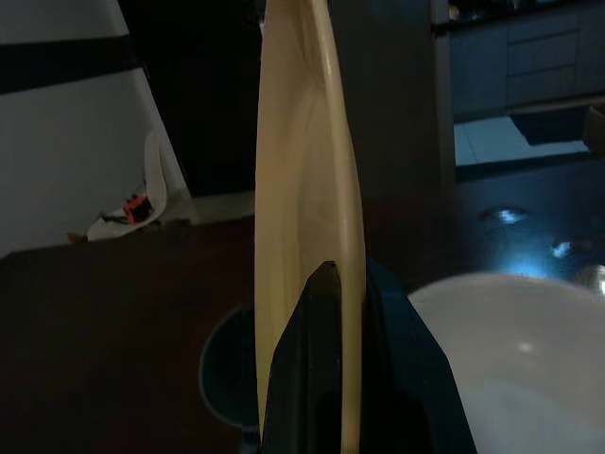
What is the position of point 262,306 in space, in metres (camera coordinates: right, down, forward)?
(-0.023, 0.047, 0.210)

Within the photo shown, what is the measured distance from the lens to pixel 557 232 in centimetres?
36.1

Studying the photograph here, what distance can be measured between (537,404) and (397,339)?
0.181 meters

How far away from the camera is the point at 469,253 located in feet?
1.190

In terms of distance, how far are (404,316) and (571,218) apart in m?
0.391

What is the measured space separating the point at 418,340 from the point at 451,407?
0.038 ft

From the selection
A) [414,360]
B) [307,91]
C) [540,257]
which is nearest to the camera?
[414,360]

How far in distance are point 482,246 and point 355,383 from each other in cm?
34.0

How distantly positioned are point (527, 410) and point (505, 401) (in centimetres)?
1.0

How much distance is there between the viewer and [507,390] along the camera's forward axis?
207mm

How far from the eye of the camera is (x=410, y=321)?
0.238 feet

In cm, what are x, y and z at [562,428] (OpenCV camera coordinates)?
(12.5, 10.0, 18.5)

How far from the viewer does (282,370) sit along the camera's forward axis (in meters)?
0.067

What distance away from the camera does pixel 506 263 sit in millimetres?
338

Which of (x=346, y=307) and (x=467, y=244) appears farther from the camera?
(x=467, y=244)

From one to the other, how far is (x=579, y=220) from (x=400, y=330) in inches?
15.38

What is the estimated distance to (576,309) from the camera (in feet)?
0.657

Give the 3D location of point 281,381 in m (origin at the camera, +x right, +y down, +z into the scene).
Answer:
(-0.004, 0.027, 0.065)

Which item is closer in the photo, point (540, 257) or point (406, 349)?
point (406, 349)

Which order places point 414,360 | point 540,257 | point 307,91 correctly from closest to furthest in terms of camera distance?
point 414,360 → point 307,91 → point 540,257

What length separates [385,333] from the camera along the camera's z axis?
0.069 m

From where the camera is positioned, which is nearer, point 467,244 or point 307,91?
point 307,91

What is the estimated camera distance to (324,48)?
0.077 meters
